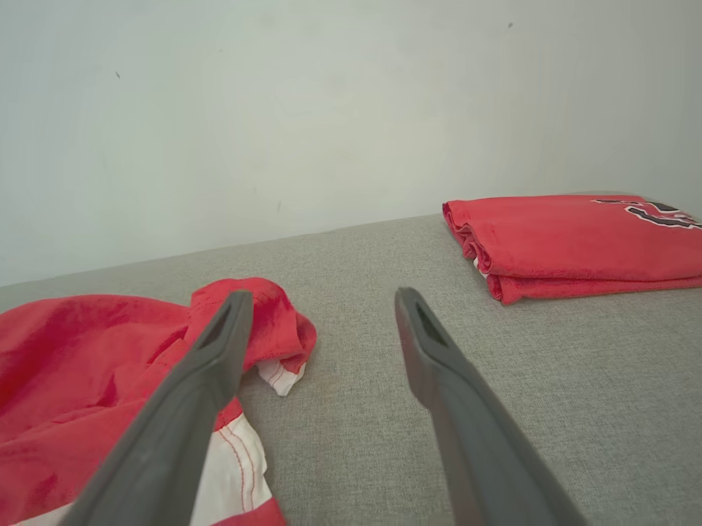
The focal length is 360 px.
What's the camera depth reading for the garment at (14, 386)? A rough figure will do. 234 mm
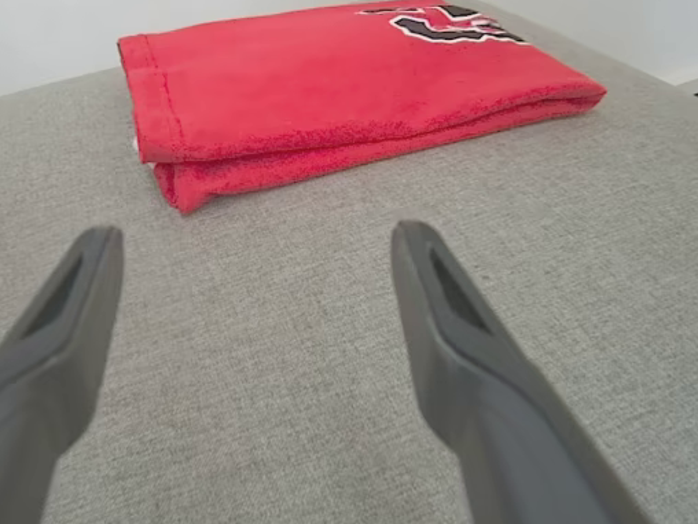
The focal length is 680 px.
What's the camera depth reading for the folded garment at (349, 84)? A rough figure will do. 307 mm
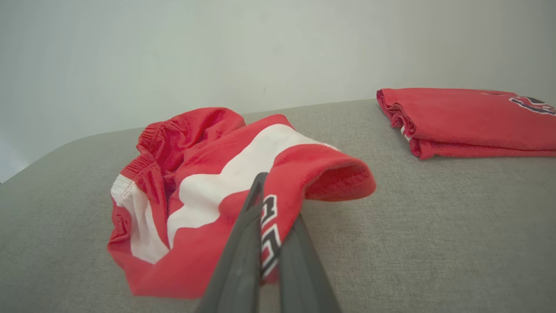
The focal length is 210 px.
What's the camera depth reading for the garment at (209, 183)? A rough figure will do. 142 mm
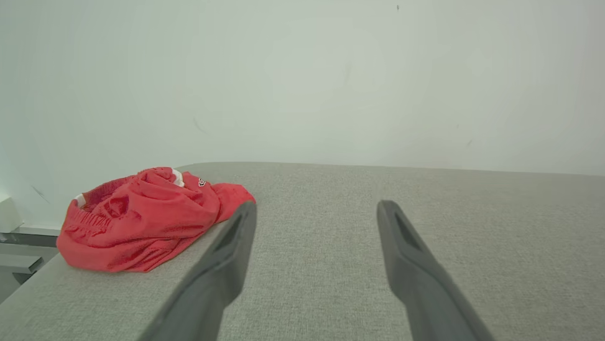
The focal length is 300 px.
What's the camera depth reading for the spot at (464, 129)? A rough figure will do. 626 mm
